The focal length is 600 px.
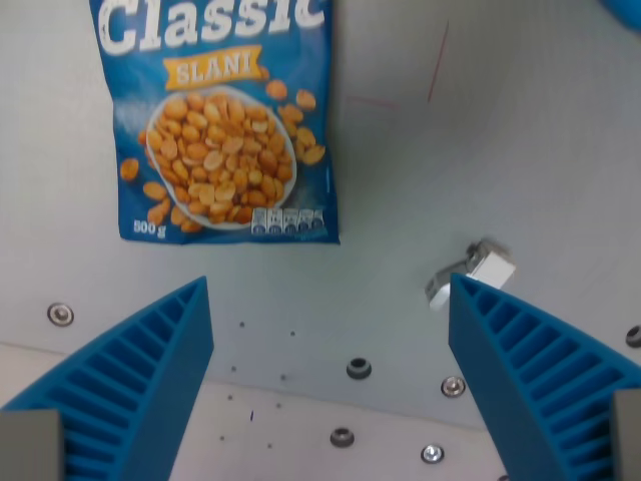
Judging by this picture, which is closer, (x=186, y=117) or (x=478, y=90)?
(x=186, y=117)

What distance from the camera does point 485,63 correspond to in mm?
355

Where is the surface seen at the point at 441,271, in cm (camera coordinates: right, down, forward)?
(7.8, 1.6, 40.2)

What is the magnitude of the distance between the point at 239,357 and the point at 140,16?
0.750ft

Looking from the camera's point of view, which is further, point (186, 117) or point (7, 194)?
point (7, 194)

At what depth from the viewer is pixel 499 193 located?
0.383 m

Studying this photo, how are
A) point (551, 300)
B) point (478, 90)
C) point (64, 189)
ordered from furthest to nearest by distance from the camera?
point (551, 300) > point (64, 189) > point (478, 90)

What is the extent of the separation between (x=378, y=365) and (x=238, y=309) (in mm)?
106

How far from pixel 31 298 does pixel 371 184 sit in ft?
0.793

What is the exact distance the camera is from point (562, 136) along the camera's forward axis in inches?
14.61

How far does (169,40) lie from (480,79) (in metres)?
0.177

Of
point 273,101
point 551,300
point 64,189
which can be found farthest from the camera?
point 551,300

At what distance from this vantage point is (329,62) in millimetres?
317

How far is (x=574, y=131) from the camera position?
370 mm

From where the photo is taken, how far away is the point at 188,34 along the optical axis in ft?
1.046

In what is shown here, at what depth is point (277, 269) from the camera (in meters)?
0.402

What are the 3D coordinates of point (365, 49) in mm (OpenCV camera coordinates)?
(24, -114, 351)

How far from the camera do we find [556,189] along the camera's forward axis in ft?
1.256

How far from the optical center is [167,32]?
321 millimetres

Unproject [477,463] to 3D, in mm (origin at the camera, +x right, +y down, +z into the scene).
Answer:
(115, 163, 460)

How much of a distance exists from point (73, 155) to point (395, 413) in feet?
0.923

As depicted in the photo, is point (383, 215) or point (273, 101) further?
point (383, 215)

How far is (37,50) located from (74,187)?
0.083 metres
